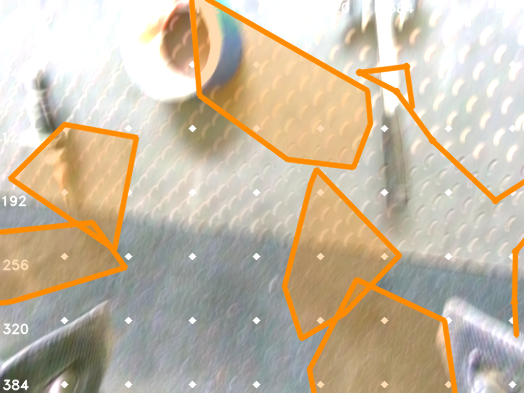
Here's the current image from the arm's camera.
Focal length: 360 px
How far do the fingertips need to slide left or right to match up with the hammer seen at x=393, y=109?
95 mm right
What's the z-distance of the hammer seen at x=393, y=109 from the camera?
305 mm
